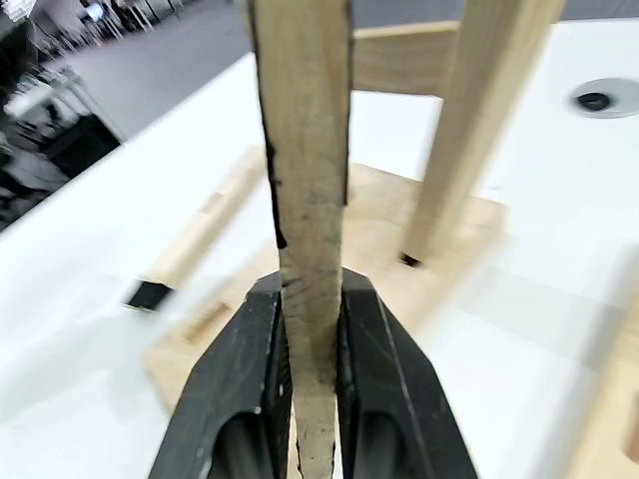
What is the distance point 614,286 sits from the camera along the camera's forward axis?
173mm

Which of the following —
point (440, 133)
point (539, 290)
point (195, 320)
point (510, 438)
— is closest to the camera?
point (440, 133)

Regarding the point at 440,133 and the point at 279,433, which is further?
the point at 440,133

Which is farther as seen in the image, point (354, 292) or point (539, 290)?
point (539, 290)

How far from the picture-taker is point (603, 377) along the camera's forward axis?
0.149 m

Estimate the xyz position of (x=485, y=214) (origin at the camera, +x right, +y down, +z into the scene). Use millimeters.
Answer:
(110, -29, 197)

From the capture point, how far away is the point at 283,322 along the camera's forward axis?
0.071 meters

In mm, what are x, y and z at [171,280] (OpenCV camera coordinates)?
(-137, 21, 289)

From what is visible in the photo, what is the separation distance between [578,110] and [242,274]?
317 millimetres

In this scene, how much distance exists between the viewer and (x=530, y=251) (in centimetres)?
19.9

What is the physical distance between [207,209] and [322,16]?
0.318m

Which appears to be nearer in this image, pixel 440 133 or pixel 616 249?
pixel 440 133

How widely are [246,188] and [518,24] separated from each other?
12.03 inches

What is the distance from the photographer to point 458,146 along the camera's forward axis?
0.121 m

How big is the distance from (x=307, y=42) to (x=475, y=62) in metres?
0.083

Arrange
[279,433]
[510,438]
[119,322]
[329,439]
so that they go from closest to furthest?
[279,433]
[329,439]
[510,438]
[119,322]

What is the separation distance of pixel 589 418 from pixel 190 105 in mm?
738

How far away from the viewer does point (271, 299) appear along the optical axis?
2.94 inches

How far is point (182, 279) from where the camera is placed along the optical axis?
0.298 meters

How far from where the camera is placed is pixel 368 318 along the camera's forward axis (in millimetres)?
69

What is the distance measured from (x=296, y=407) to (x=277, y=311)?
3.0cm

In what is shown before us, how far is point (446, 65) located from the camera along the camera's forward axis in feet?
0.384

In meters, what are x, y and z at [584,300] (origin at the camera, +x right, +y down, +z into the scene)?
(0.155, 0.024, 0.174)
